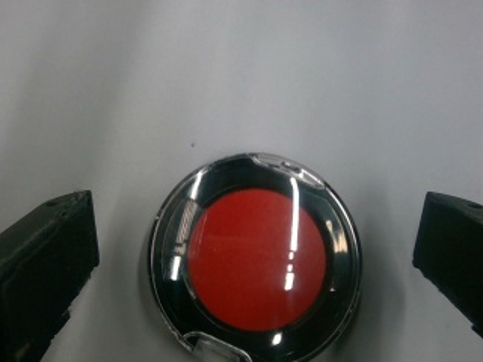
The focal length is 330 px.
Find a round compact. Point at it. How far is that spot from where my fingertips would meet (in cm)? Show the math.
Where the fingertips would meet: pixel (254, 202), depth ≈ 11.4 cm
Round compact: pixel (254, 245), depth ≈ 9.7 cm
Ahead = object depth - fingertip depth = 9.7 - 11.4 = -1.7 cm
Right of the fingertips ≈ -0.1 cm
Down from the fingertips ≈ 1.1 cm
Straight-line distance = √(ahead² + right² + down²) = √((-1.7)² + (-0.1)² + 1.1²) = 2.0 cm
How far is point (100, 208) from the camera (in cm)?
10.6
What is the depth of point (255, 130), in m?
0.115
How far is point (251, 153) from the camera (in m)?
0.104
